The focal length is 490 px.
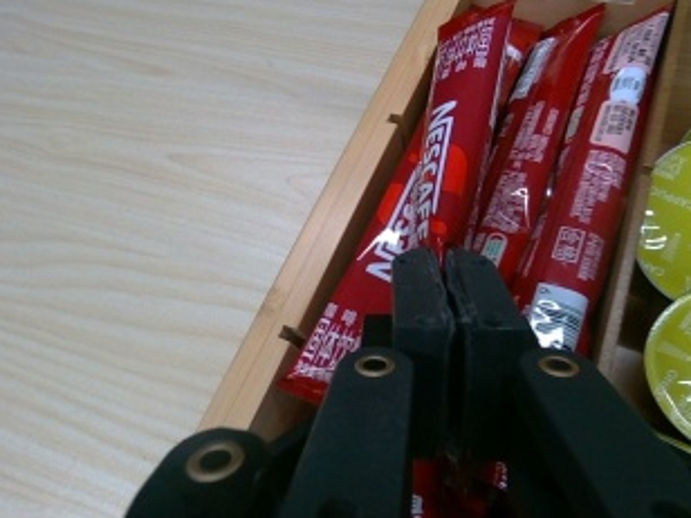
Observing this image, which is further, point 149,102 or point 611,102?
point 149,102

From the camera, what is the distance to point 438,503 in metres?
0.089

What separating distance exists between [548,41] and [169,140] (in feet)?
0.657

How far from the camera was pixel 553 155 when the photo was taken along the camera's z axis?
0.136 metres

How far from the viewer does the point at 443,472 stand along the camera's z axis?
0.089 metres

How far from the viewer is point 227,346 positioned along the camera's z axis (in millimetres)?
207

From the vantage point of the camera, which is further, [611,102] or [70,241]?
[70,241]

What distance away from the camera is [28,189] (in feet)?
0.928

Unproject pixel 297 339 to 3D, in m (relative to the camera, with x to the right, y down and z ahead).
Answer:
(-0.012, 0.020, 0.123)

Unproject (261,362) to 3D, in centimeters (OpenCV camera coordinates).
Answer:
(-2.0, 2.5, 11.9)

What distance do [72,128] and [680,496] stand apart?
331 mm

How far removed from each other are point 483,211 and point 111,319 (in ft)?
0.579

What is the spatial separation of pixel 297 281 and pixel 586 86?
0.349 feet

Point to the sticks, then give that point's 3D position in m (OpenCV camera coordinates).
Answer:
[548, 155], at (0.059, -0.030, 0.135)

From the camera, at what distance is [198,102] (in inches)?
11.13

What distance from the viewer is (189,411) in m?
0.199

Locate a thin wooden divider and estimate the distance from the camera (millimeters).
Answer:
(640, 198), 115 millimeters

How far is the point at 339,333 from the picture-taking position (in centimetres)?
11.7

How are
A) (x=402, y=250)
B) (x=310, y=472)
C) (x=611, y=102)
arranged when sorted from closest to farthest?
(x=310, y=472), (x=402, y=250), (x=611, y=102)
